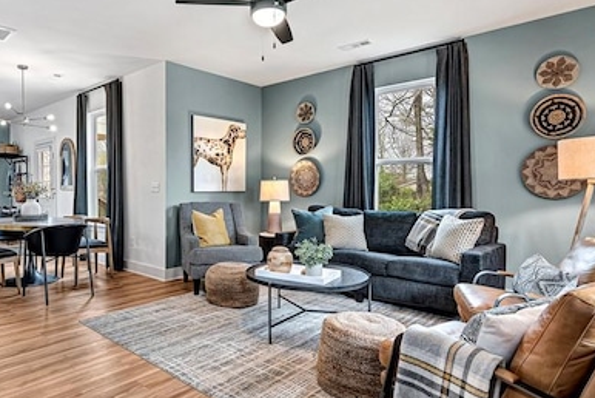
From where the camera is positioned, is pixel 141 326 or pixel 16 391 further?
pixel 141 326

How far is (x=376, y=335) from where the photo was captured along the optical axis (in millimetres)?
2333

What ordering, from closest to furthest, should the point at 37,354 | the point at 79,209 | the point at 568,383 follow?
1. the point at 568,383
2. the point at 37,354
3. the point at 79,209

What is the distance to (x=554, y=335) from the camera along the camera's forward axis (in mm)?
1487

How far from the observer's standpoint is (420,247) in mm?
4294

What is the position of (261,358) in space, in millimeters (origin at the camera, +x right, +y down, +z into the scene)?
(-270, 1092, 2782)

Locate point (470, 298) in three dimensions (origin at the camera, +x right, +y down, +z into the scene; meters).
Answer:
(1.11, 0.66, 2.93)

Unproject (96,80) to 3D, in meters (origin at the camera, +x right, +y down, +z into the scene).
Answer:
(-2.96, -1.73, 5.51)

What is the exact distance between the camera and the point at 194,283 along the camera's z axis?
432 centimetres

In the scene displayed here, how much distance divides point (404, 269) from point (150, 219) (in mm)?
3140

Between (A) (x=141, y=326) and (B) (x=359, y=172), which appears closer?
(A) (x=141, y=326)

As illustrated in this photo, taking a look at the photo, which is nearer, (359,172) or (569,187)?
(569,187)

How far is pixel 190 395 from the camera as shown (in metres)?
2.26

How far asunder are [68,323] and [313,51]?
12.6 feet

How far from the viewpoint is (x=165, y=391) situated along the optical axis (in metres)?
2.29

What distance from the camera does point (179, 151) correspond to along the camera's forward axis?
5038 mm

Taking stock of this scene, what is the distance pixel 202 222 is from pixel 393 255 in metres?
2.14

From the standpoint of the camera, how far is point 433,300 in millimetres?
3908

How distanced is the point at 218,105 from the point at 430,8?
292 centimetres

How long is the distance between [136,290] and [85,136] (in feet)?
10.5

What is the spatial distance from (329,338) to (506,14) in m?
3.42

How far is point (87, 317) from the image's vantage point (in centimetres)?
343

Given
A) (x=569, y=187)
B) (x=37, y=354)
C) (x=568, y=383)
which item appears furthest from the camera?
(x=569, y=187)
